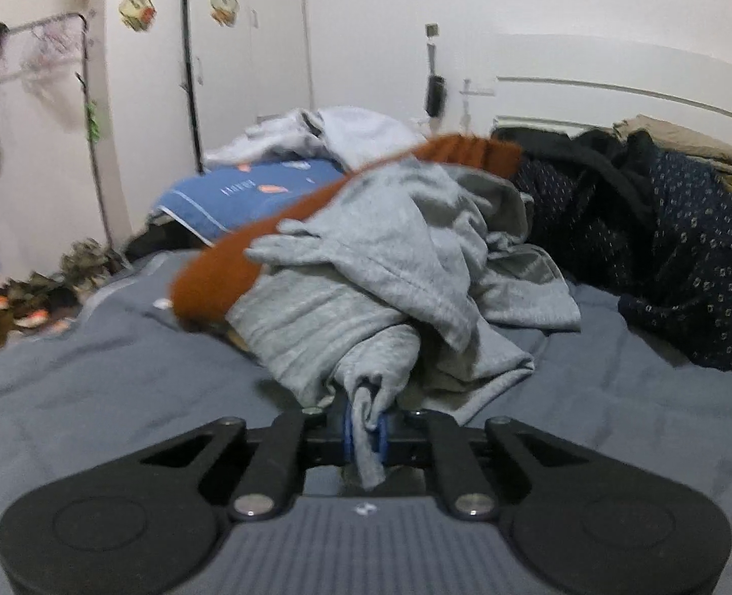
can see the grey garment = Y.
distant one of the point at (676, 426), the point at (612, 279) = The point at (612, 279).
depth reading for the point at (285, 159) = 74.3 centimetres.
